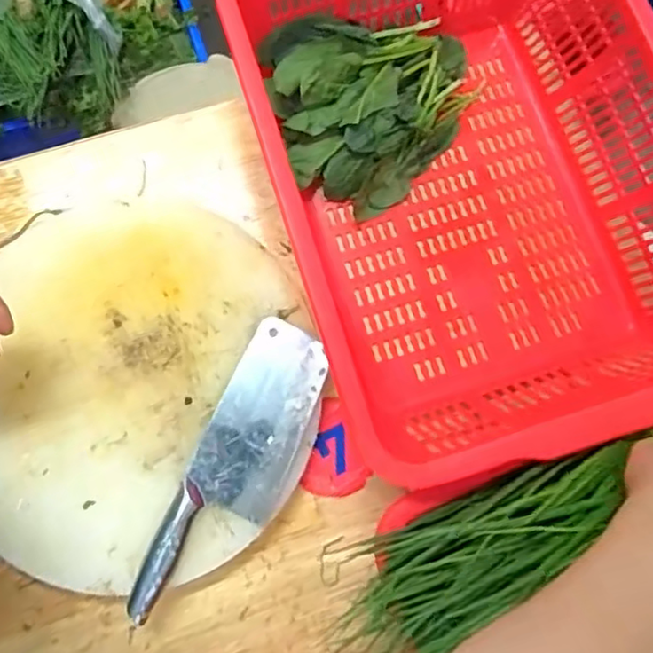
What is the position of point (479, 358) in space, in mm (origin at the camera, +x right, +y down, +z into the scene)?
(159, 30, 671)

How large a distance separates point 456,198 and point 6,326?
0.476 metres

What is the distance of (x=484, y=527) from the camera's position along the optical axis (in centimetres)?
51.3

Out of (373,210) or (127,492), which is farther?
(373,210)

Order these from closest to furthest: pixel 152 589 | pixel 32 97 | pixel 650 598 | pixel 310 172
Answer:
pixel 650 598 → pixel 152 589 → pixel 310 172 → pixel 32 97

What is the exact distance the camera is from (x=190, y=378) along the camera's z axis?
0.608 m

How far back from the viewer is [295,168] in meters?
0.645

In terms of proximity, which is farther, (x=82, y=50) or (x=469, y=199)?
(x=82, y=50)

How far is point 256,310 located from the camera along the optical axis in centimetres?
61.1

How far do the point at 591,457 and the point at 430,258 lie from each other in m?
0.253

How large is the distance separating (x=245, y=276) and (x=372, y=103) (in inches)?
9.06

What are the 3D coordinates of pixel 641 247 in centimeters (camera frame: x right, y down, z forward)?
(32.2, -8.6, 65.5)

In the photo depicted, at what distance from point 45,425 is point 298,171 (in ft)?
1.173

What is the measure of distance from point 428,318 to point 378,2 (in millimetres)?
351

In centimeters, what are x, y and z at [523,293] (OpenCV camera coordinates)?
(21.2, -4.0, 68.7)

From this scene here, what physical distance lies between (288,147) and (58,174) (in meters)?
0.263

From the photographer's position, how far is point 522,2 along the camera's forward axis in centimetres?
66.9

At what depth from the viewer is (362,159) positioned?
658mm

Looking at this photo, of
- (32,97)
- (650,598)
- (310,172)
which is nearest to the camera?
(650,598)

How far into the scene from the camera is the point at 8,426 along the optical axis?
584 millimetres

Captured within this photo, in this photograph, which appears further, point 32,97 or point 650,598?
point 32,97

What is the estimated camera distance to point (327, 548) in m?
0.645

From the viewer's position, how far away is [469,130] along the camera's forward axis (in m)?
0.698
